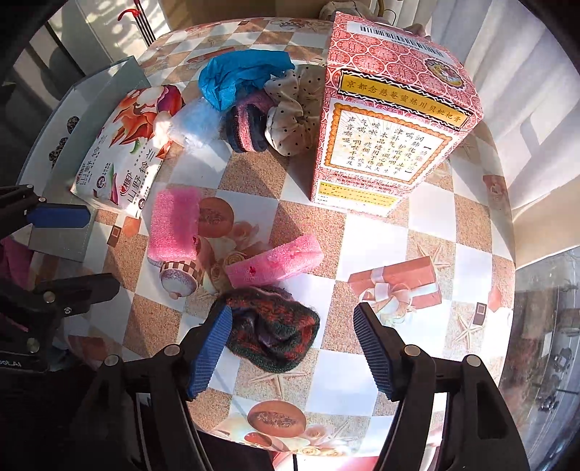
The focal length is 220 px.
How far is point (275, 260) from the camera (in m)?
0.16
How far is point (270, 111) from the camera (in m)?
0.18
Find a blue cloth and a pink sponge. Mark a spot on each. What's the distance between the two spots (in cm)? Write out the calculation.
Blue cloth: pixel (230, 72), depth ≈ 15.8 cm
Pink sponge: pixel (299, 255), depth ≈ 16.0 cm
Gap in the image plane ≈ 18.2 cm
Depth gap = 16.0 - 15.8 = 0.2 cm
Distance = √(gap in the image plane² + depth gap²) = √(18.2² + 0.2²) = 18.2 cm
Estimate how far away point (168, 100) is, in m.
0.18
